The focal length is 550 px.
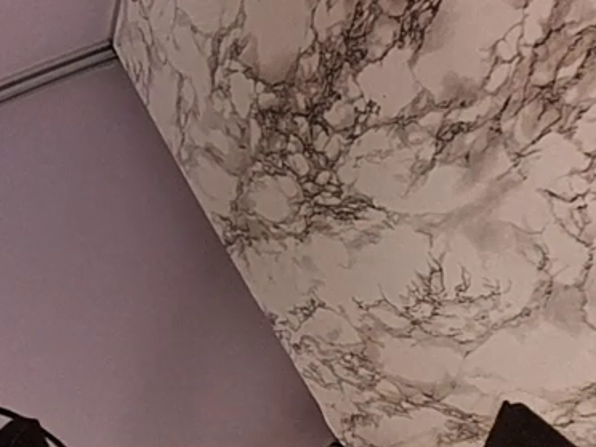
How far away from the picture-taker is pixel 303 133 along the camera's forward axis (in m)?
0.485

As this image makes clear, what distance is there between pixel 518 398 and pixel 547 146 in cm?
22.1

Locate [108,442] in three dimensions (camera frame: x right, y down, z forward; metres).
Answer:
(-0.259, 0.313, 0.705)

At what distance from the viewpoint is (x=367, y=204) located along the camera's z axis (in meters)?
0.457

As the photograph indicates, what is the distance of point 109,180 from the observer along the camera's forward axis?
2.641 ft

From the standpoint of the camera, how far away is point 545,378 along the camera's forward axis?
37.4 cm

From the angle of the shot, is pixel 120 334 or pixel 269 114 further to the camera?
pixel 120 334

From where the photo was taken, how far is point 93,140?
812 millimetres

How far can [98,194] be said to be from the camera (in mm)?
794

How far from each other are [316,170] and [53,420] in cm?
51.4

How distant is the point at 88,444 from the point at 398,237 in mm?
536

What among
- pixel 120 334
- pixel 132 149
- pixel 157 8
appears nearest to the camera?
pixel 157 8

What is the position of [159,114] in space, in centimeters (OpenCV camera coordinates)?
(-19.4, -15.1, 74.6)

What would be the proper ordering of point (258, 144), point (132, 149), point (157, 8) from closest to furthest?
point (258, 144), point (157, 8), point (132, 149)

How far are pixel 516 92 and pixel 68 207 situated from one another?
2.199 feet

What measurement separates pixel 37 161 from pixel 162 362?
35.7 centimetres

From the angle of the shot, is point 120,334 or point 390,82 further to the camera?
point 120,334

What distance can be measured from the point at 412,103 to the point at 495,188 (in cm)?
8.1

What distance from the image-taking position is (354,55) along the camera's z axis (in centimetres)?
38.4

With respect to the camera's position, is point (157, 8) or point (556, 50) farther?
point (157, 8)

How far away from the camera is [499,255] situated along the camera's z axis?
362 mm

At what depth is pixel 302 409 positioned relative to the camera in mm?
812

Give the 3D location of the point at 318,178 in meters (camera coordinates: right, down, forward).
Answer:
(0.018, -0.041, 0.501)
